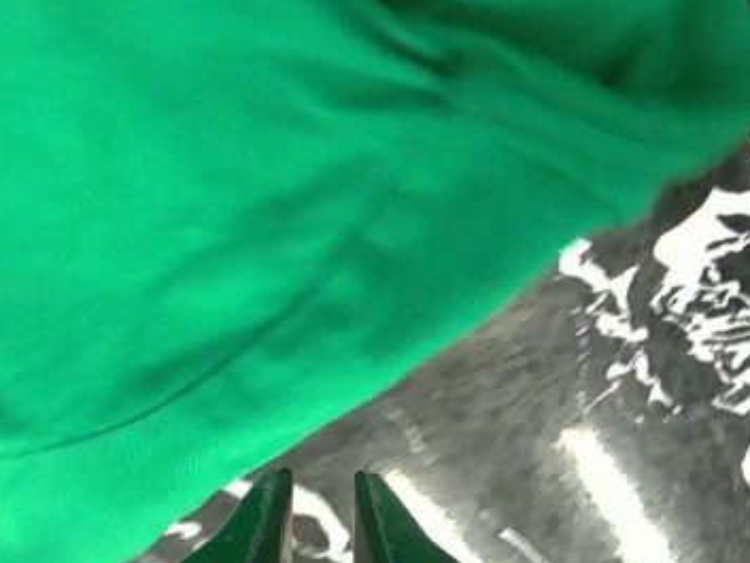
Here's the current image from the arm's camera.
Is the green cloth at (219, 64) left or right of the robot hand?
left
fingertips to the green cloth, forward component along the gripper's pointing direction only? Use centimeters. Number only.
6.5
